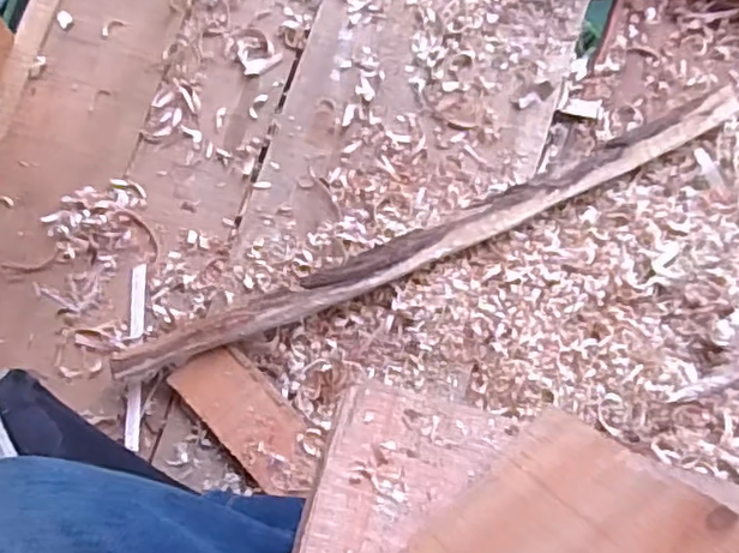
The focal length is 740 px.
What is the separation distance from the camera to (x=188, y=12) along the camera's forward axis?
51.0cm

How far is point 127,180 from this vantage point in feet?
1.607

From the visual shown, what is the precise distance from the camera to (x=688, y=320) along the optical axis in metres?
0.496

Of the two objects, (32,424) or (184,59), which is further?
(184,59)

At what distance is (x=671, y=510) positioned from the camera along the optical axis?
0.243 meters

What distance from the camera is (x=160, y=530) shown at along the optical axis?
11.80 inches

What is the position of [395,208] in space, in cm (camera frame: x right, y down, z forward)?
(1.7, -4.6, 50.0)

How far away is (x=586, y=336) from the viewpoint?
492 mm

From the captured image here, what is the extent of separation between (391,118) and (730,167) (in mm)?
229

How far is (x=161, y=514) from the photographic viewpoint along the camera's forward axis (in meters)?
0.307

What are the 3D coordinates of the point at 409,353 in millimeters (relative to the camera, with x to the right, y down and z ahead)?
(26, 50, 481)

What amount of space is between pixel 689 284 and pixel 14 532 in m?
0.422

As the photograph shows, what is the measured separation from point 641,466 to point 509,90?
1.055 feet

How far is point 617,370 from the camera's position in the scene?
48.9 cm

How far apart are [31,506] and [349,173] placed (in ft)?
0.991

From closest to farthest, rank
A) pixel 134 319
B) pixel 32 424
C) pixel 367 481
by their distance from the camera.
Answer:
pixel 367 481 → pixel 32 424 → pixel 134 319

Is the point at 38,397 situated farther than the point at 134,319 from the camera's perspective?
No

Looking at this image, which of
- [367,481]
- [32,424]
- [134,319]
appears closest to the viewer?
[367,481]

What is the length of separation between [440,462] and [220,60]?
1.064 feet

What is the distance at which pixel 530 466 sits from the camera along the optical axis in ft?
0.953

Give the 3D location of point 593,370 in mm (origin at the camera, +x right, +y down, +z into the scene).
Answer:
(143, 60, 488)

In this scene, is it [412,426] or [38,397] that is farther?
[38,397]

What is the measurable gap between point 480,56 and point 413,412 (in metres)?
0.293
